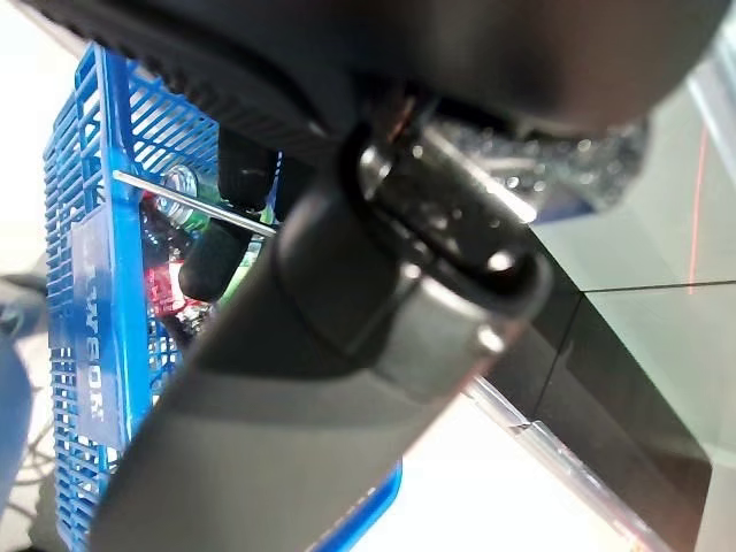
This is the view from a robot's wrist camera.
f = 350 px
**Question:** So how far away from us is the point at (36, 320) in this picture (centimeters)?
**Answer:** 40.2

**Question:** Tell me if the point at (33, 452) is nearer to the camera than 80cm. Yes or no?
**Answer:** yes

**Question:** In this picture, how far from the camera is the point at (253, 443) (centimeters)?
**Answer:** 5.3

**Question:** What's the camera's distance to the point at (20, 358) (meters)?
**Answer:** 0.394

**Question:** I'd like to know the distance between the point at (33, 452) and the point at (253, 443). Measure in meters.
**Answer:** 0.539

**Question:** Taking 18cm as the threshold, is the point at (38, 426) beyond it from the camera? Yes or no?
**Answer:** yes

